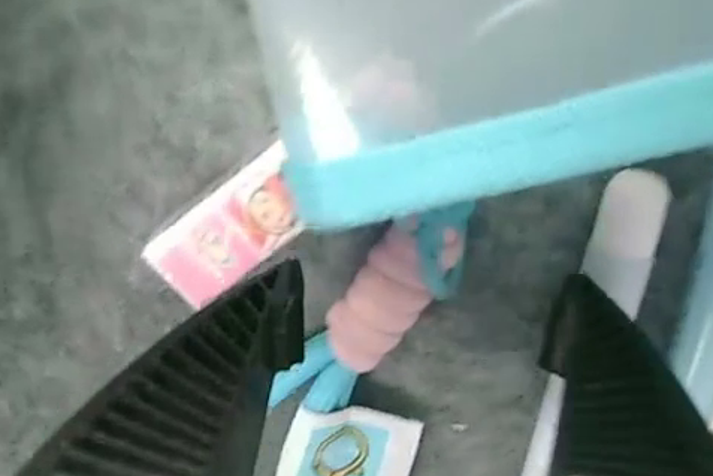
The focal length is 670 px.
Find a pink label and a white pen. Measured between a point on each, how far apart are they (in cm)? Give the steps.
Pink label: at (226, 238), depth ≈ 12.4 cm
White pen: at (618, 246), depth ≈ 13.7 cm
Offset in the image plane ≈ 7.7 cm
Depth offset = 13.7 − 12.4 = 1.3 cm
Distance = √(offset in the image plane² + depth offset²) = √(7.7² + 1.3²) = 7.8 cm
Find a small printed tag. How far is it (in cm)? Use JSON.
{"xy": [335, 472], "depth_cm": 15.2}
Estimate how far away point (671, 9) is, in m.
0.127
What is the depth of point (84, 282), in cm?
14.4
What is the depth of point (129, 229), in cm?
14.1
